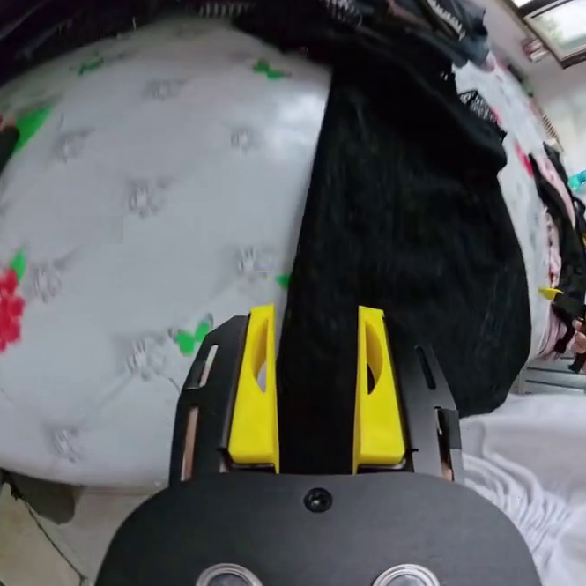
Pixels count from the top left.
Taking depth into account, the surface at 310,449 and the surface at 179,355 are 152 millimeters apart.
Compared with the surface at 310,449, the surface at 369,248 is farther from the lens by 46 millimeters.
Looking through the camera, the surface at 493,193 is about 348 millimeters away.
The z-distance from the camera to the surface at 179,355 is 197 millimeters.
The real-world distance between the surface at 282,241 and the surface at 258,119 is approximately 154 millimeters.
The 3D distance between the surface at 497,337 and the surface at 369,248 comes to 298 millimeters.
Looking through the camera, the surface at 497,337 is about 326 millimeters away.
Relative to the camera, the surface at 282,241 sits at a depth of 240 millimeters.
